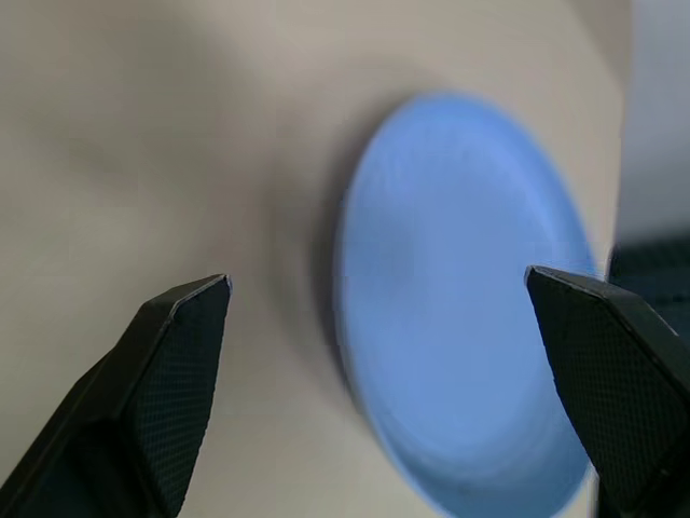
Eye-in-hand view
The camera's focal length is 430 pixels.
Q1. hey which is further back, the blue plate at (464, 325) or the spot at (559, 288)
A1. The blue plate at (464, 325) is further away.

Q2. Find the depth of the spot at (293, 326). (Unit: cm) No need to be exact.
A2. The spot at (293, 326) sits about 15 centimetres away.

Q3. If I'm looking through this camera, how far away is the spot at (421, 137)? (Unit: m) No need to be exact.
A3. Around 0.21 metres.

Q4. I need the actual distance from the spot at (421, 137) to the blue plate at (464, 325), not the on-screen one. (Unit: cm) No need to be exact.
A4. roughly 9 centimetres

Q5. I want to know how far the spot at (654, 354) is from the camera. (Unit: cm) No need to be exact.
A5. Around 6 centimetres.

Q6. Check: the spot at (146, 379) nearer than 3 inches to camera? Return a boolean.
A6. True

